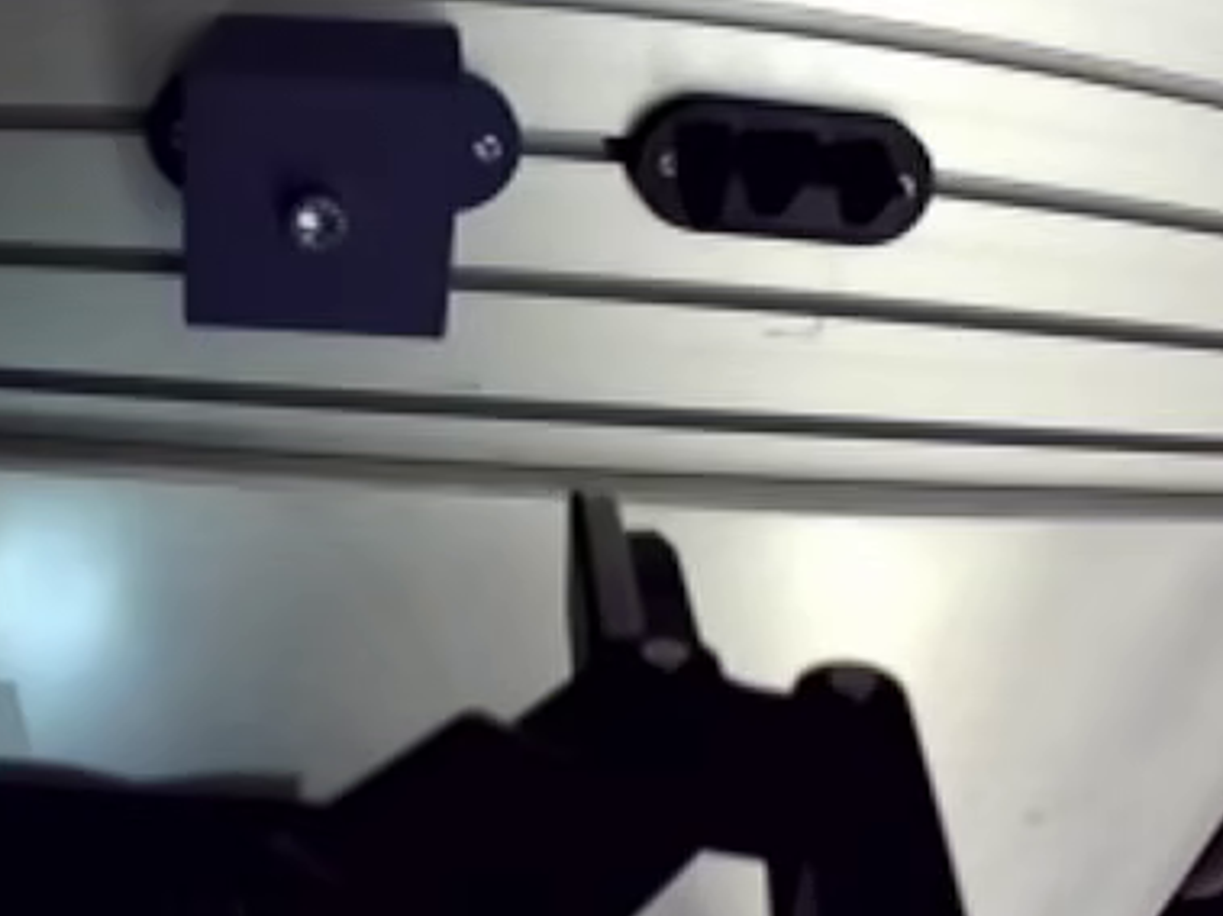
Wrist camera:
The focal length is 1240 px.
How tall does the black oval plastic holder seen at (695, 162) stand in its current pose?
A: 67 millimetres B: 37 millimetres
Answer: B
